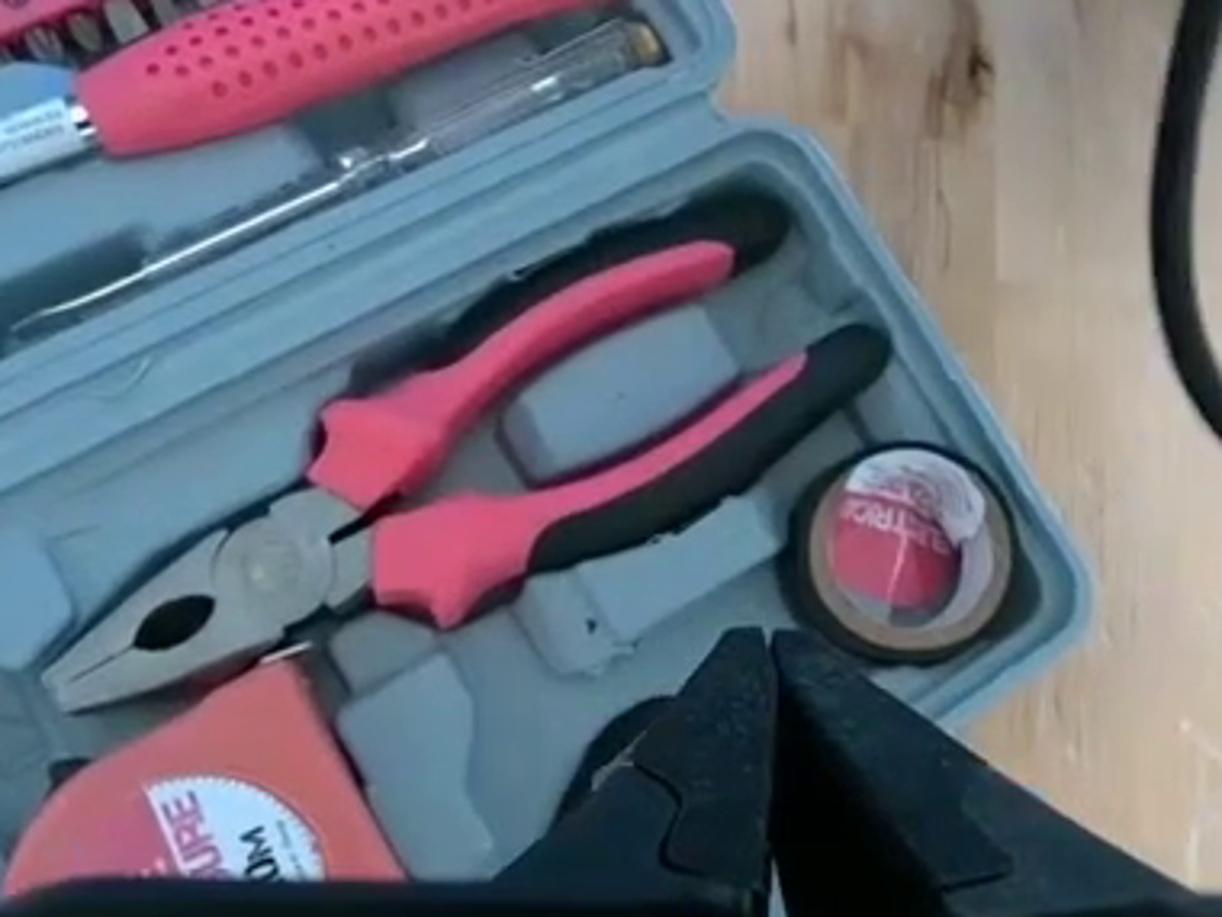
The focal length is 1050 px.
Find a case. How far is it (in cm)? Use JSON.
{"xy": [49, 458], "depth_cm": 17.2}
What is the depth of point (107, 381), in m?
0.177
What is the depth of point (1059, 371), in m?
0.241
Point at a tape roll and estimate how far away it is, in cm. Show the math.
Pixel: (902, 522)
Opposite edges: (786, 555), (1014, 555)
Apparent size = 1014 - 786 = 228 px
Actual size ≈ 4.4 cm
Depth = focal length * actual size / apparent size = 1050 * 4.4 / 228 = 20.3 cm
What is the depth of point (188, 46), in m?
0.187
